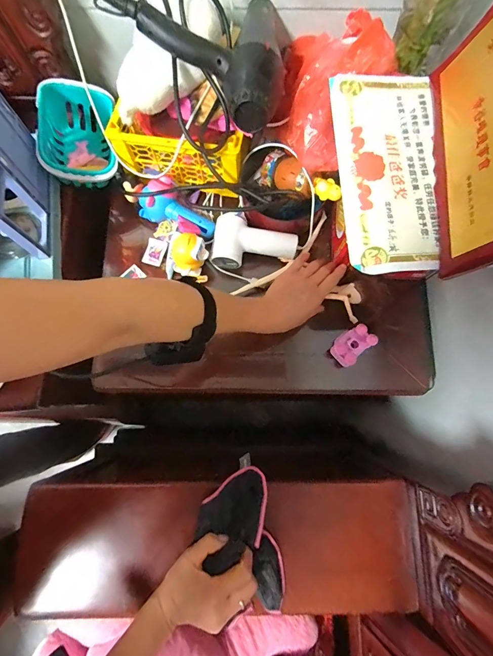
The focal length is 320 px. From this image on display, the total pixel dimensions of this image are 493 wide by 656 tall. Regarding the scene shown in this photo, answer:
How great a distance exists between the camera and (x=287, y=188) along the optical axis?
0.55m

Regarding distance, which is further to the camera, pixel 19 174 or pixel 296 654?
pixel 296 654

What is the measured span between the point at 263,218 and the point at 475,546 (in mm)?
557

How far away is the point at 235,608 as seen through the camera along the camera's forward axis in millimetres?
412

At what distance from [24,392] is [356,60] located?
0.70 metres

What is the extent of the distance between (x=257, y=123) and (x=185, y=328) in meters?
0.32

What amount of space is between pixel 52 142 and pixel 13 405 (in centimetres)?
45.9

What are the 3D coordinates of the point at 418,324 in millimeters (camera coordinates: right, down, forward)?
(298, -7, 556)

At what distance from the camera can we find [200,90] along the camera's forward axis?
51.0 centimetres

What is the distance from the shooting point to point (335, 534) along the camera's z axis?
481mm

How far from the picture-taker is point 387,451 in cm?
78.3

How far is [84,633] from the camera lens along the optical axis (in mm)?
612

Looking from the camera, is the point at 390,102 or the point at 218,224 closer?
the point at 390,102

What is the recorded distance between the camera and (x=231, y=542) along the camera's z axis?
43.7cm

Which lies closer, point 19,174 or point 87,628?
point 19,174

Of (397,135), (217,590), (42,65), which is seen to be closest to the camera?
(217,590)

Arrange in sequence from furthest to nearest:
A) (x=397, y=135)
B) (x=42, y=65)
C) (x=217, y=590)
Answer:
1. (x=42, y=65)
2. (x=397, y=135)
3. (x=217, y=590)

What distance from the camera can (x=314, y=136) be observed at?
1.562ft

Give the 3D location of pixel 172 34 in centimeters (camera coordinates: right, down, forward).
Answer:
(-10.1, -40.2, 43.8)

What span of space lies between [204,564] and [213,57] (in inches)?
27.21

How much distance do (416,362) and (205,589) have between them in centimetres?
46.0

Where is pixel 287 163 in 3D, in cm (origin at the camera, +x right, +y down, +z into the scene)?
(7.1, -28.3, 55.1)

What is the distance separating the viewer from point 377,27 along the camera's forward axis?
1.444 feet
